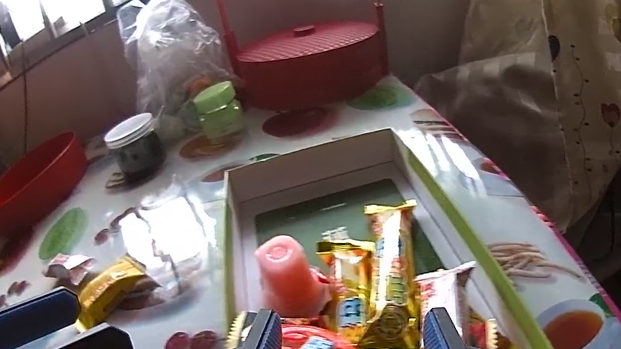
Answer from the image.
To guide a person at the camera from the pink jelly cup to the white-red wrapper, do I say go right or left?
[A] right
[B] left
A
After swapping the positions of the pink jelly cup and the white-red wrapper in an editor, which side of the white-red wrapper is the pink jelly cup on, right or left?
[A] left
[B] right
B
